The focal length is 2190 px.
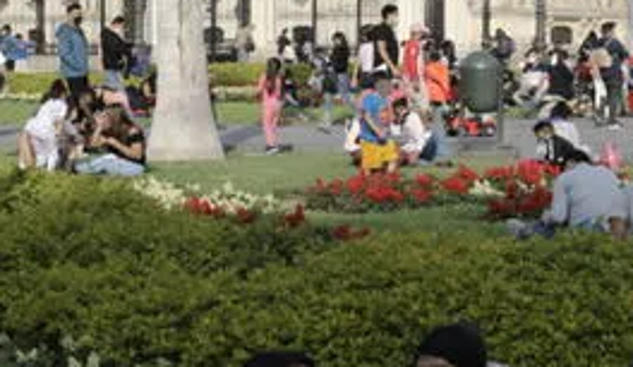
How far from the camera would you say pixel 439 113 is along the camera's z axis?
87.5 feet

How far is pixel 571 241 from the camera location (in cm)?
968

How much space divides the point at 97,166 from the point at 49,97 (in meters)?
1.41

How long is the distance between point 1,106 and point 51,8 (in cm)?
3439

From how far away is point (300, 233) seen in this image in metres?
11.1

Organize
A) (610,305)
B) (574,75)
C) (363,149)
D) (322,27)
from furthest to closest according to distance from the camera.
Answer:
(322,27) > (574,75) > (363,149) > (610,305)

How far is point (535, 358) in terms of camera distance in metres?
9.12

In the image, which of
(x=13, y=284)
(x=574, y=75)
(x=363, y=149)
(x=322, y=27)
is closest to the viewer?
(x=13, y=284)

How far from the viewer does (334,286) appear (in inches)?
386

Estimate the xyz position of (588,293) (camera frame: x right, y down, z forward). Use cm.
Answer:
(114, 46, 916)

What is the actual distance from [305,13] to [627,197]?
54.8 m

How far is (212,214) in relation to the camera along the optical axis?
39.3 feet

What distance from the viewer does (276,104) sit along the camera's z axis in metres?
24.1

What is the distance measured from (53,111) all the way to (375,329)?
10.5 metres

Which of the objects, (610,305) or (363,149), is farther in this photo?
(363,149)

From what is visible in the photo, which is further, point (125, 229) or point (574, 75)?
point (574, 75)

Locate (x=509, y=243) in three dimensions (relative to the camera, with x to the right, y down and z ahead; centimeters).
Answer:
(88, 27, 994)

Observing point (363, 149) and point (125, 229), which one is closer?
point (125, 229)

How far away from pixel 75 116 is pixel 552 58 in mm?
15258

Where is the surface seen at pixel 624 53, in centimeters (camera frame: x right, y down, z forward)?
(456, -191, 3243)

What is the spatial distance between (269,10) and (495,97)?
2471cm

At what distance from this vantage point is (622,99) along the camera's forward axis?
3184 centimetres

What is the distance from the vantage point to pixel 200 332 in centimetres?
989
